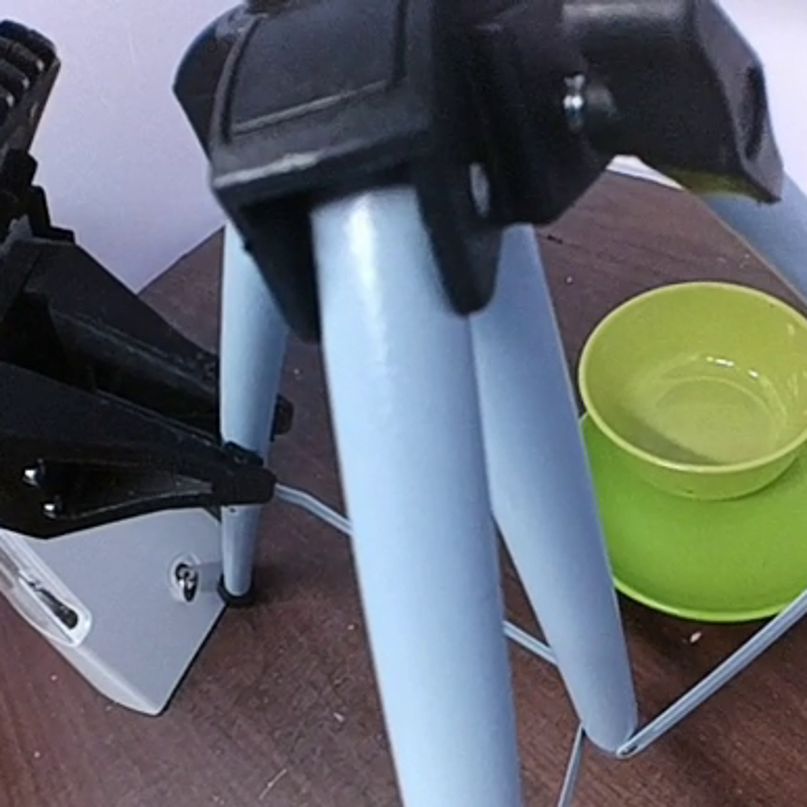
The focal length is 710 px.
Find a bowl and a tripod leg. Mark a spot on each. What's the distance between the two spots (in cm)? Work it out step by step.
Bowl: at (705, 377), depth ≈ 33.9 cm
Tripod leg: at (394, 339), depth ≈ 5.7 cm
Gap in the image plane ≈ 13.0 cm
Depth gap = 33.9 − 5.7 = 28.2 cm
Distance = √(gap in the image plane² + depth gap²) = √(13.0² + 28.2²) = 31.1 cm
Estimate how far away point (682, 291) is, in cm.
32.6
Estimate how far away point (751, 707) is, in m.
0.261
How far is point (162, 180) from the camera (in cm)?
62.2
